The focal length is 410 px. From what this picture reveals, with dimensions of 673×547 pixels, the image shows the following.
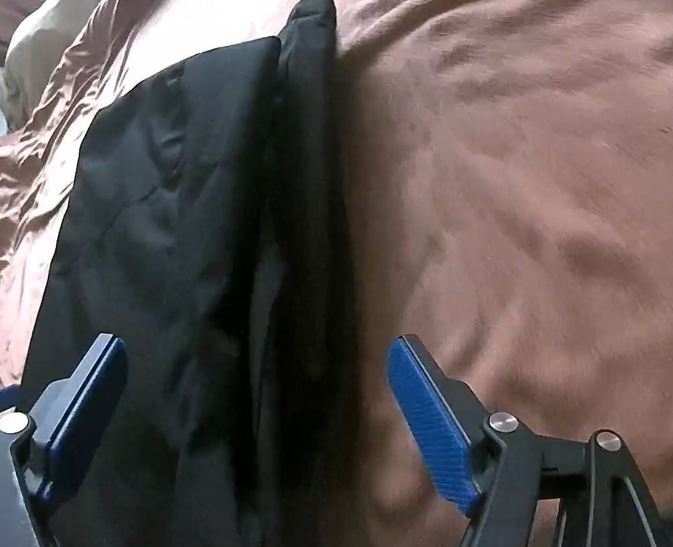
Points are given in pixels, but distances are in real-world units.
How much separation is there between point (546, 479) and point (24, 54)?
1.35 metres

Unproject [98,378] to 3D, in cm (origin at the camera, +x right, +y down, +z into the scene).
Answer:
(-5.6, 2.6, 8.9)

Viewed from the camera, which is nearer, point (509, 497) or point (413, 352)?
point (509, 497)

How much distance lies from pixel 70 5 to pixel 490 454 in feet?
4.16

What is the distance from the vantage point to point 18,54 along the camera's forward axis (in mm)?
835

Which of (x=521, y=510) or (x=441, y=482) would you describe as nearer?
(x=521, y=510)

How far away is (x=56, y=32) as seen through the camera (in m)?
0.82

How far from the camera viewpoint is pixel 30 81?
0.87 metres

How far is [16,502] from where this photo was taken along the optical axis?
0.156 feet

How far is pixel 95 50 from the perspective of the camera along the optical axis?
666mm

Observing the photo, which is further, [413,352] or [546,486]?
[413,352]

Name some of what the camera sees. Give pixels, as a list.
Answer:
- cover (563,181)

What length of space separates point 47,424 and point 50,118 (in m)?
0.98

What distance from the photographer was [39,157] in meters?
0.74

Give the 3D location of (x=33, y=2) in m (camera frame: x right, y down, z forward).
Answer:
(-1.092, -1.024, 1.048)

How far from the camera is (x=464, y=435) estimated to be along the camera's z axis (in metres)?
0.08

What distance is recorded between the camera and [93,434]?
0.08 m

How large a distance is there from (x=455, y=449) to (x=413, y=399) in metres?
0.03
